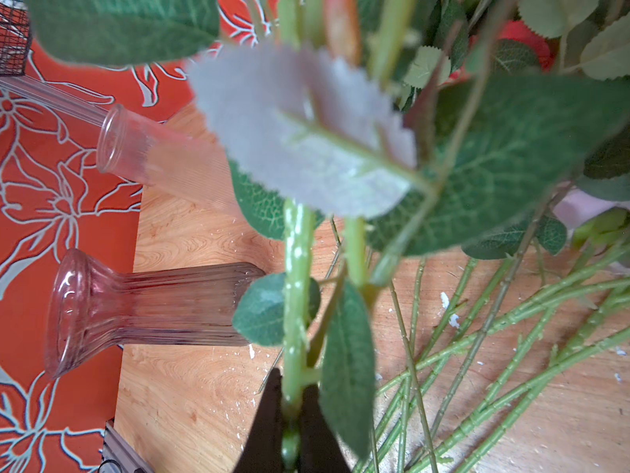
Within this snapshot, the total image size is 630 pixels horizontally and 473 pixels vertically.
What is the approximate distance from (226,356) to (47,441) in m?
0.538

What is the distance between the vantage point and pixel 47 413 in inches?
21.35

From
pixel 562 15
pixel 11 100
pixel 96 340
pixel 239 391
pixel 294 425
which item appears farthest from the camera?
pixel 11 100

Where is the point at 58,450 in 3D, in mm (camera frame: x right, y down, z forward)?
(-574, 449, 553)

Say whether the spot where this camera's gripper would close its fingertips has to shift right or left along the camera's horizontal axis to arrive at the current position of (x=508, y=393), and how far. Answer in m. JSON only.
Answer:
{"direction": "right", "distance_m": 0.142}

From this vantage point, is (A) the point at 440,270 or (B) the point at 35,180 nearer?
(A) the point at 440,270

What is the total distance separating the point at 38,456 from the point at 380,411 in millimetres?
765

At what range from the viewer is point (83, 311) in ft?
0.596

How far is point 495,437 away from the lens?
20.2 cm

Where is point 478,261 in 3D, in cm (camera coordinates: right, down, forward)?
(13.1, 1.9, 22.8)

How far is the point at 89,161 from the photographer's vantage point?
2.104 feet

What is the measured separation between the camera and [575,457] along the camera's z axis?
7.32 inches

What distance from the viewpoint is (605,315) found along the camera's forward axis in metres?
0.183

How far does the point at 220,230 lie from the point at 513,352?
40.1 centimetres

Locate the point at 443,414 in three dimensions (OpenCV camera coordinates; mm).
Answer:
(100, 131, 223)

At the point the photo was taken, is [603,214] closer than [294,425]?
No

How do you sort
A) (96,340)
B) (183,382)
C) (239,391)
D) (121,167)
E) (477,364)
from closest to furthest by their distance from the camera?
1. (96,340)
2. (477,364)
3. (121,167)
4. (239,391)
5. (183,382)

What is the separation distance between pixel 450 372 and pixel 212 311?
0.230 m

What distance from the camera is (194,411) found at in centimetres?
42.1

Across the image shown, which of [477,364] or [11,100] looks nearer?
[477,364]

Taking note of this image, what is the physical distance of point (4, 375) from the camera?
0.495 meters

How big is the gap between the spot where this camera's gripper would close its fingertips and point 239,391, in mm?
327

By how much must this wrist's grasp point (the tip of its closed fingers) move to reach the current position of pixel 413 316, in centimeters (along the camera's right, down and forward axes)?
(9.6, 1.9, 15.3)

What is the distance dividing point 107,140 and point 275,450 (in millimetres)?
308

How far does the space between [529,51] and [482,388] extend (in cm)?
21.9

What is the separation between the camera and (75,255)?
0.199m

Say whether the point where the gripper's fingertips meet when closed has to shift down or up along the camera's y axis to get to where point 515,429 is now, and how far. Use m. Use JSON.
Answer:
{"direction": "down", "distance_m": 0.078}
